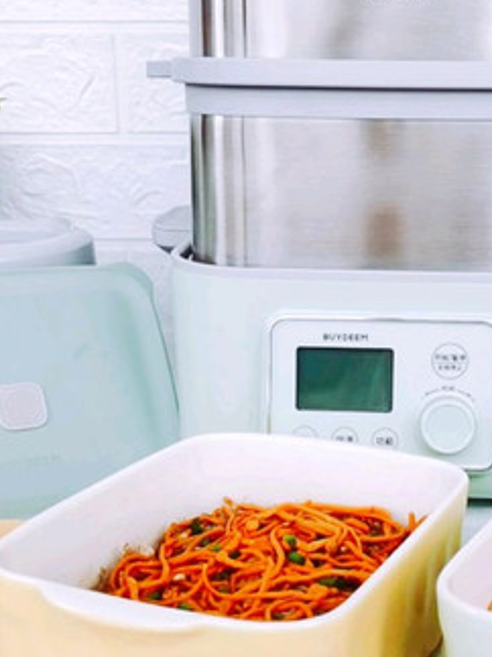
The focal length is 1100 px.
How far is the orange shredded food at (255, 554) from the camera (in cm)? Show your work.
Edges: (94, 588), (419, 520)
True size ≈ 15.8 cm
Size in the image = √((419 − 94)² + (588 − 520)²) = 332 px
Distance from the camera = focal length × true size / size in the image = 1100 × 15.8 / 332 = 52.3 cm
